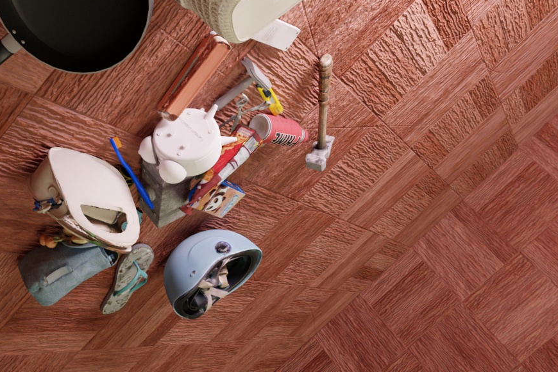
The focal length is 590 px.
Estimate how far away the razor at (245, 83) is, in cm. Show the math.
Edge pixels: (214, 104), (269, 80)
Physical size parallel to the image plane ≈ 11.9 cm
Size in the image = √((269 - 214)² + (104 - 80)²) = 60 px
Distance from the camera = focal length × physical size / size in the image = 590 × 11.9 / 60 = 117.0 cm
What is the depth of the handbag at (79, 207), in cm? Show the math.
Edge pixels: (38, 166), (139, 234)
Physical size parallel to the image plane ≈ 21.2 cm
Size in the image = √((139 - 38)² + (234 - 166)²) = 122 px
Distance from the camera = focal length × physical size / size in the image = 590 × 21.2 / 122 = 102.5 cm
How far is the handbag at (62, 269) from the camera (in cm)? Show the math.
Edge pixels: (38, 302), (115, 252)
Physical size parallel to the image plane ≈ 18.3 cm
Size in the image = √((115 - 38)² + (302 - 252)²) = 92 px
Distance from the camera = focal length × physical size / size in the image = 590 × 18.3 / 92 = 117.4 cm
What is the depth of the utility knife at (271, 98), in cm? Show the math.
Edge pixels: (257, 84), (276, 115)
Physical size parallel to the image plane ≈ 7.8 cm
Size in the image = √((276 - 257)² + (115 - 84)²) = 36 px
Distance from the camera = focal length × physical size / size in the image = 590 × 7.8 / 36 = 127.8 cm
